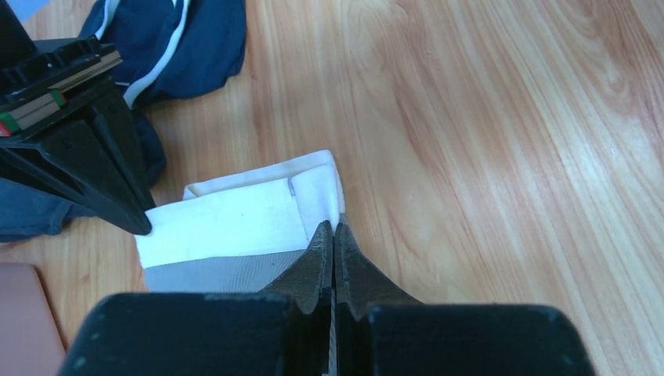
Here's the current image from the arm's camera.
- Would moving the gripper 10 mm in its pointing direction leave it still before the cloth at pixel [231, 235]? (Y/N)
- Y
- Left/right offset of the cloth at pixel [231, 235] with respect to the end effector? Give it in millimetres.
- 59 mm to the left
